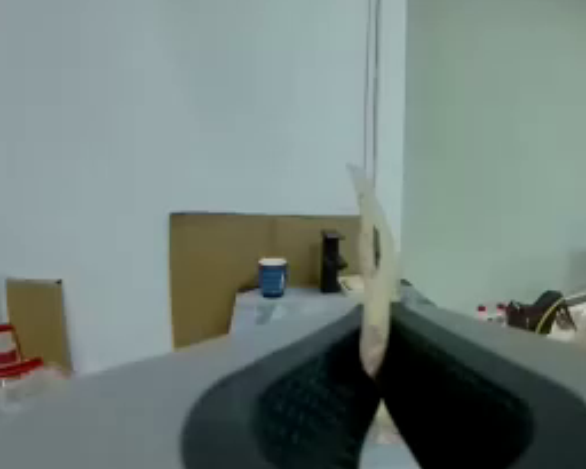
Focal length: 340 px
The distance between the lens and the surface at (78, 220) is 102.7 cm.
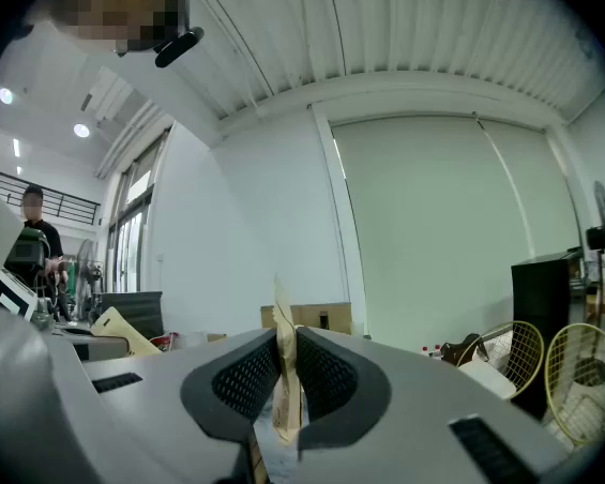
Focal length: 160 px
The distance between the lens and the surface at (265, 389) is 7.5 cm.
